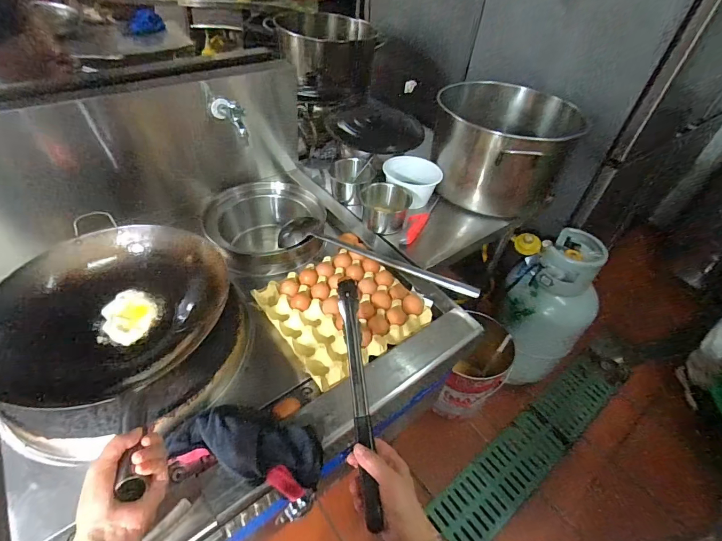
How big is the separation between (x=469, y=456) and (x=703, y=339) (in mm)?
854

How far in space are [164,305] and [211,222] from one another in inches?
10.19

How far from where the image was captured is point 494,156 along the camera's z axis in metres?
1.028

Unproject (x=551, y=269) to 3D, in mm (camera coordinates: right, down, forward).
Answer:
(603, -3, 1204)

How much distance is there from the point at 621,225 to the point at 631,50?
0.898 metres

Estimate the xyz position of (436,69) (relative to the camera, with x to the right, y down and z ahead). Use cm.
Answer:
(31.4, -84.2, 159.6)

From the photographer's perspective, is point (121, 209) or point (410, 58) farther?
point (410, 58)

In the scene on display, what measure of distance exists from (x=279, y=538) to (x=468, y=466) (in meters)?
0.660

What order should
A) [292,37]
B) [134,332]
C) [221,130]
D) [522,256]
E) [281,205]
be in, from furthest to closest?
[292,37]
[522,256]
[221,130]
[281,205]
[134,332]

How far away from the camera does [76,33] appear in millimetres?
2136

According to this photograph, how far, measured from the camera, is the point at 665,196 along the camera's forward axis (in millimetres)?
1942

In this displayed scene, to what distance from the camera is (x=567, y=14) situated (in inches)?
45.97

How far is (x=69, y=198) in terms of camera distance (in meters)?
1.094

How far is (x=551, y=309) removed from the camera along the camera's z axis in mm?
1271

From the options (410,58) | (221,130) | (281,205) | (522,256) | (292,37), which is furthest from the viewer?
(410,58)

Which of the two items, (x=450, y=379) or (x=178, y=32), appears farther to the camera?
(x=178, y=32)

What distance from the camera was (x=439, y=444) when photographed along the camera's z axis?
4.454ft

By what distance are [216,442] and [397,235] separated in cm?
63.5

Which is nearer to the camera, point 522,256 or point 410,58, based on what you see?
point 522,256

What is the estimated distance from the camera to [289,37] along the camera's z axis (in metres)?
1.479

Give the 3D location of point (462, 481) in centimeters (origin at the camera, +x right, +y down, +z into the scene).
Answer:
(34.5, 71.7, 129.4)

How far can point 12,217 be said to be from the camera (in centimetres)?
105.0

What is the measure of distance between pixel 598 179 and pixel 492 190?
1.437ft
